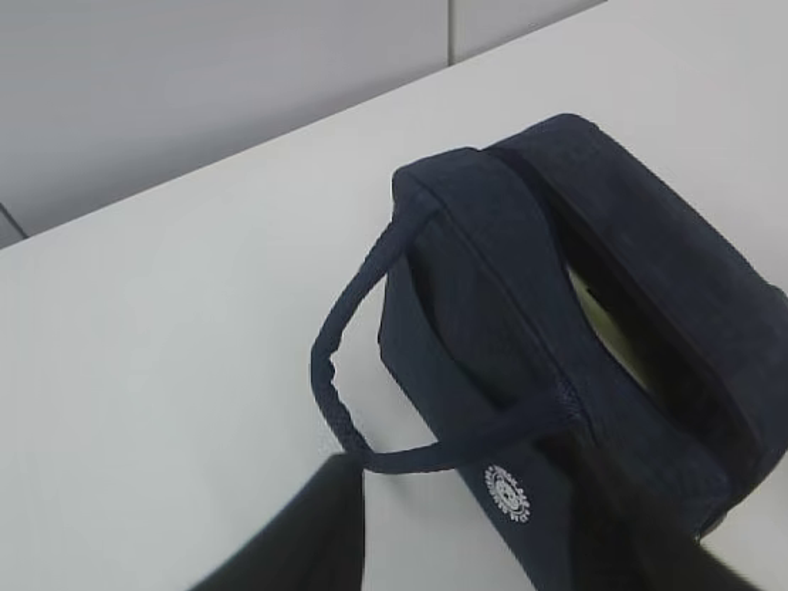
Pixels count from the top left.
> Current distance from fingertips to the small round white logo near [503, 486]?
25.5 cm away.
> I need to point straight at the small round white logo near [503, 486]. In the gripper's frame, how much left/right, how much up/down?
Move the gripper 2.2 cm right and 14.2 cm down.
